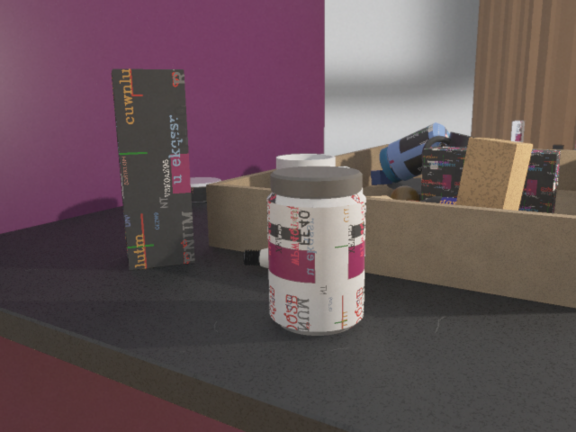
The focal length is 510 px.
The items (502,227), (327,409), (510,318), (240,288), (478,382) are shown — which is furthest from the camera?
(240,288)

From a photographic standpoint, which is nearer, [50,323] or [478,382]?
[478,382]

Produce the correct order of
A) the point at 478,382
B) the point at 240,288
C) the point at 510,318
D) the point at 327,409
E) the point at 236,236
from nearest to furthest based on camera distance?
the point at 327,409, the point at 478,382, the point at 510,318, the point at 240,288, the point at 236,236

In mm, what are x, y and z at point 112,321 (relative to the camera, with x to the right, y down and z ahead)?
(-140, 85, 409)

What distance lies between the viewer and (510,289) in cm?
44.4

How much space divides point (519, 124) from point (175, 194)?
2377mm

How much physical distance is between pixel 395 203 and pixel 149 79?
268 mm

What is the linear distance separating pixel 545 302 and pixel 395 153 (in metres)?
0.473

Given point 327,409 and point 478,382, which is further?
point 478,382

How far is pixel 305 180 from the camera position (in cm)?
35.3

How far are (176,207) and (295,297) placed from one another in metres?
0.215

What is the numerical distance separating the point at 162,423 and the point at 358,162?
2.100 ft

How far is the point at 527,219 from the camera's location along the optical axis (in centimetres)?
42.5

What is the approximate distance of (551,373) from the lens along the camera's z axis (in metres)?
0.323

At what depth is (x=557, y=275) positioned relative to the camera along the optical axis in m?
0.422

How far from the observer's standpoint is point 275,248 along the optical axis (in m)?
0.376

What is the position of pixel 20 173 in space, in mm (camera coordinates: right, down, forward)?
(-372, -59, 708)

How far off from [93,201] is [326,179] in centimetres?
57.4

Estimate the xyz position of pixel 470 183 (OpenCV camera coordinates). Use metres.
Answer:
(0.178, -0.032, 0.497)

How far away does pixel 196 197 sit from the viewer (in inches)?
34.15

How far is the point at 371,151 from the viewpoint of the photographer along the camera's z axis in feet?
3.280

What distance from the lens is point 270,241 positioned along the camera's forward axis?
383mm

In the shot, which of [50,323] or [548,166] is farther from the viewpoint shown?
[548,166]
